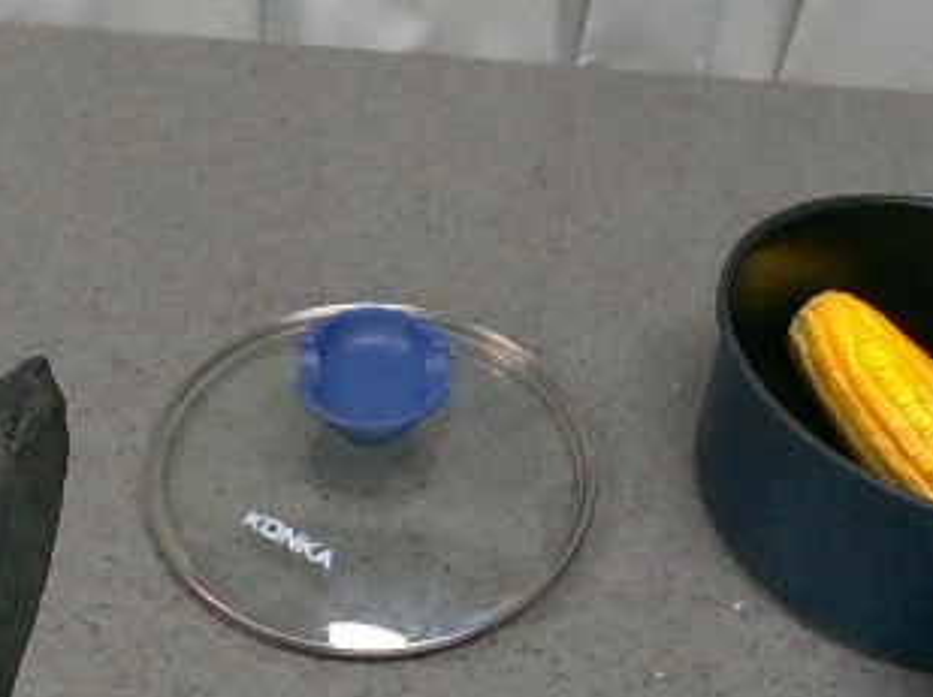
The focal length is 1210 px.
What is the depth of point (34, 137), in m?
0.643
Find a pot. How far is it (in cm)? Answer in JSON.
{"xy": [922, 586], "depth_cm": 37.7}
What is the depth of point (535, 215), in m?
0.614
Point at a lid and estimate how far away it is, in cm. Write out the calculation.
Position in the image: (372, 484)
Edge pixels: (149, 481), (593, 481)
Apparent size = 593 - 149 = 444 px
Physical size: about 16.7 cm
Distance from the camera = focal length * physical size / apparent size = 1210 * 16.7 / 444 = 45.5 cm
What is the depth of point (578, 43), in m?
0.743
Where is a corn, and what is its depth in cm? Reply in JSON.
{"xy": [916, 429], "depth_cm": 41.2}
